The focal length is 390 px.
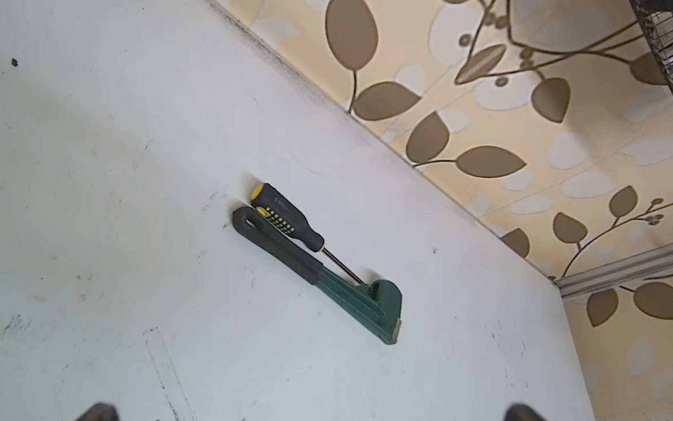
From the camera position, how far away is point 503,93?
584 millimetres

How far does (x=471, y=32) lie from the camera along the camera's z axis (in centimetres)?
52.2

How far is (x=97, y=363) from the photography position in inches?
9.67

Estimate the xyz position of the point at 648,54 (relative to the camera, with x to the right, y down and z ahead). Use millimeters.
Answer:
(404, -191, 530)

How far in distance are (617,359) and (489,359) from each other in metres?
0.422

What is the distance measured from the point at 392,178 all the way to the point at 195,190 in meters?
0.329

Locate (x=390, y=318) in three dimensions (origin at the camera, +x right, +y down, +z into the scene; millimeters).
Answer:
(57, 111, 432)

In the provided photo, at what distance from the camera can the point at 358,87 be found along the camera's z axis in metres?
0.591

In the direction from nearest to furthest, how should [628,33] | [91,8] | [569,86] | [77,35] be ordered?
[77,35] < [91,8] < [628,33] < [569,86]

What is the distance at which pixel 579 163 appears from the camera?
67.3cm

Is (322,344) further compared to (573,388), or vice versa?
(573,388)

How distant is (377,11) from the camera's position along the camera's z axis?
508 mm

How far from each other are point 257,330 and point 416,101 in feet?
1.364

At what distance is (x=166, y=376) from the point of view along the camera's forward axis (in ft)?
0.891

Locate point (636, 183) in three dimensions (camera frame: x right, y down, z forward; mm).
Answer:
(510, -43, 696)

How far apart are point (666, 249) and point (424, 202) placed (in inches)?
21.41

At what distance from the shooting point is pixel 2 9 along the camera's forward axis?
0.959 feet

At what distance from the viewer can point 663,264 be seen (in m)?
0.815

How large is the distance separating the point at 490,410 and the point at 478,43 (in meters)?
0.457

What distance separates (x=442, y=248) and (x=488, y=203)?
0.202m

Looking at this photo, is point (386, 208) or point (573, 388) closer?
point (386, 208)

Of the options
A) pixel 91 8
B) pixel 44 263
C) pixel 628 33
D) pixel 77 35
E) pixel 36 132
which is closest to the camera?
pixel 44 263

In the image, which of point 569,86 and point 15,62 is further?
point 569,86
